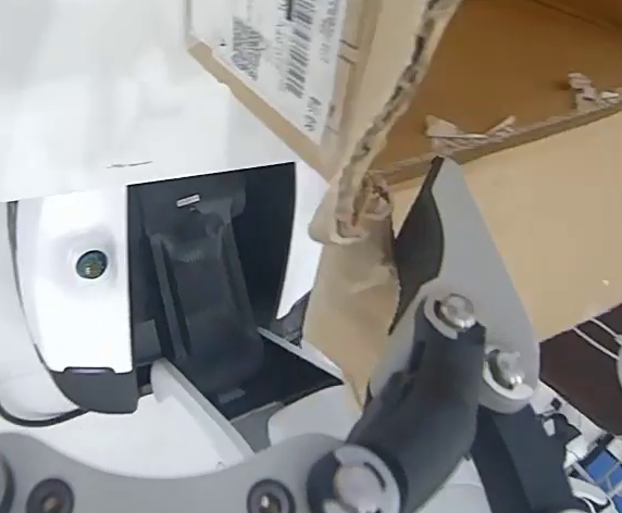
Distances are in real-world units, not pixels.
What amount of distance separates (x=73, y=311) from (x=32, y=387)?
29.23 inches

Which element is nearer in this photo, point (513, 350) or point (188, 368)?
point (513, 350)

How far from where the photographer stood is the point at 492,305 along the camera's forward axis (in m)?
0.105

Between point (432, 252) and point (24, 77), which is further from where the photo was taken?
point (24, 77)

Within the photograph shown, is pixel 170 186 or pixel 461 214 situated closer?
pixel 461 214

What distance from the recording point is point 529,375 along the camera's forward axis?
0.321 ft

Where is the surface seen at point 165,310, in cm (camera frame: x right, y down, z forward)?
(-25.8, 10.2, 95.0)

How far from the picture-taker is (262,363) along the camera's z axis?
3.363 ft

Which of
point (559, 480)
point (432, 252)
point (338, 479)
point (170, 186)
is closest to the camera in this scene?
point (338, 479)

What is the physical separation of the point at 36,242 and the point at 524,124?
0.649m

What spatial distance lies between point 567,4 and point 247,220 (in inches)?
26.45

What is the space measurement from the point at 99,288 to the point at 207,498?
29.99 inches

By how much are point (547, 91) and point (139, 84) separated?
9.30 inches

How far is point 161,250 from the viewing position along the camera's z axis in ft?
2.968

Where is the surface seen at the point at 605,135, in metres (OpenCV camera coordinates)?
(0.152, -0.064, 0.305)

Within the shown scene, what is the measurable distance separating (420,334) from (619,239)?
30.4 centimetres

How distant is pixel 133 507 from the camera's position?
59 millimetres

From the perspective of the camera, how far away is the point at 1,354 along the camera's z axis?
1221 mm

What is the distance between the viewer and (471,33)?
1.213 feet

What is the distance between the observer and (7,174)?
11.64 inches

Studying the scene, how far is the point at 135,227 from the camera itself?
868 millimetres

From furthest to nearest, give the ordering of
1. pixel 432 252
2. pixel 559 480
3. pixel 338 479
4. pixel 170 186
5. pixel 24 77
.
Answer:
pixel 170 186 → pixel 24 77 → pixel 432 252 → pixel 559 480 → pixel 338 479

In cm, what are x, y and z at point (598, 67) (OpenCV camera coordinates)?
(17.4, -11.5, 34.5)
